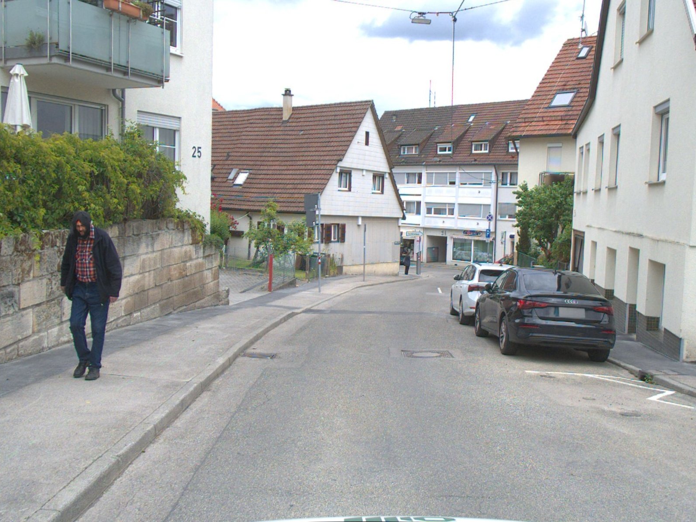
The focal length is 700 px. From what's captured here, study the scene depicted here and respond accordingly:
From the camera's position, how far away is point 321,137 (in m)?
42.7

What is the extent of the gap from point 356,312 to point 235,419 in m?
12.5

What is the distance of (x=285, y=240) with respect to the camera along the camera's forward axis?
1418 inches

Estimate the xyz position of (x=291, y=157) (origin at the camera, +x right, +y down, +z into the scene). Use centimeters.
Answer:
(-344, -604, 4297)

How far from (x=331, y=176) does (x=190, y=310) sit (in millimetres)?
25286

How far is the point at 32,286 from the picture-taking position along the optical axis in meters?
8.48

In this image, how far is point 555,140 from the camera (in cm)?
3517

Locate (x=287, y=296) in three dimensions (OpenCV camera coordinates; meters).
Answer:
(-2.02, 1.14, 23.53)

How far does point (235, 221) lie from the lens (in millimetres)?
41252

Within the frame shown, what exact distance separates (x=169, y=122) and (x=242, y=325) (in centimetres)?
529

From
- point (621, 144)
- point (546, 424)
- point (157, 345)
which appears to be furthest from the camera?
point (621, 144)

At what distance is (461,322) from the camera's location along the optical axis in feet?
56.8

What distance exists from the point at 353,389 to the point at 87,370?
9.63 feet

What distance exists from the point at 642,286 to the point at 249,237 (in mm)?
30897

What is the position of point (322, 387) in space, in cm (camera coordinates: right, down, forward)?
(-30, 142, 828)

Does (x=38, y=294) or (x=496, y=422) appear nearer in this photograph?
(x=496, y=422)

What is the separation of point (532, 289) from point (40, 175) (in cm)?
737

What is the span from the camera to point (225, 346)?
10876 mm

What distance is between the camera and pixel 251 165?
44656 millimetres

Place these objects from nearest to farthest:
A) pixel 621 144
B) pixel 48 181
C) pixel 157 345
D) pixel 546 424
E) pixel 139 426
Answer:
pixel 139 426 → pixel 546 424 → pixel 48 181 → pixel 157 345 → pixel 621 144

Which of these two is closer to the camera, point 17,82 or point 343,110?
point 17,82

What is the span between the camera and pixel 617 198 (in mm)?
16917

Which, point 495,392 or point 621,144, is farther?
point 621,144
